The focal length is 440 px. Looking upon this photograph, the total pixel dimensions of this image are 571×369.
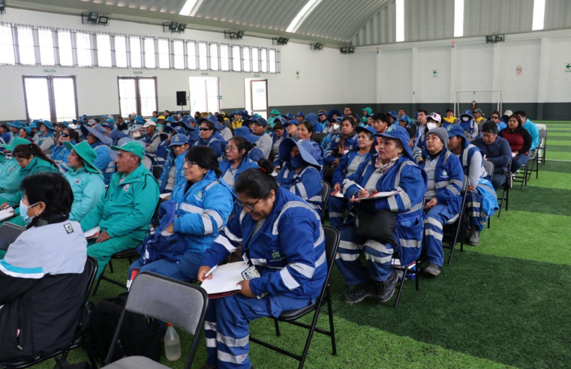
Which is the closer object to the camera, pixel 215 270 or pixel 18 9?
pixel 215 270

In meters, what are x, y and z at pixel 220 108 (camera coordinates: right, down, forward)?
(-3.09, -3.60, 20.98)

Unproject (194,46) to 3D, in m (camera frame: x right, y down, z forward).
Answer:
(-3.97, -6.06, 19.42)

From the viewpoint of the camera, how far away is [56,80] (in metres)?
15.3

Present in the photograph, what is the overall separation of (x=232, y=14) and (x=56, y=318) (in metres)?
19.6

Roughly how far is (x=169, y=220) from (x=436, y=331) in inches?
88.9

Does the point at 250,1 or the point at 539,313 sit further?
the point at 250,1

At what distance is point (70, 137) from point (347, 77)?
23175 mm

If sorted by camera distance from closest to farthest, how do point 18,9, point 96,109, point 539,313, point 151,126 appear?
point 539,313
point 151,126
point 18,9
point 96,109

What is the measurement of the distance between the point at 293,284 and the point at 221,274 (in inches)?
19.1

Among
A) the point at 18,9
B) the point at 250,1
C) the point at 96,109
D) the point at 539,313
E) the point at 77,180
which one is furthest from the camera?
the point at 250,1

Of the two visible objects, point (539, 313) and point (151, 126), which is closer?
point (539, 313)

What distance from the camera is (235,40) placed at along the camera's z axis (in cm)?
2108

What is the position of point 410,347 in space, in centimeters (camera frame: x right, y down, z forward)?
(93, 121, 330)

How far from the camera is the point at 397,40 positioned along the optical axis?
87.7ft

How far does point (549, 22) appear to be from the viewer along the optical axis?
74.8 ft

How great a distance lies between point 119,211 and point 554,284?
13.6 ft

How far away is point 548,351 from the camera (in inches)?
124

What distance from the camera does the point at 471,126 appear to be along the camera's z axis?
10.7 m

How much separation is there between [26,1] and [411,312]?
15206 mm

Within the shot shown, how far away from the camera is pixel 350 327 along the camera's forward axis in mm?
3633

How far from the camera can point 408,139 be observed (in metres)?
4.09

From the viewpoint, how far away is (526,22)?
23281mm
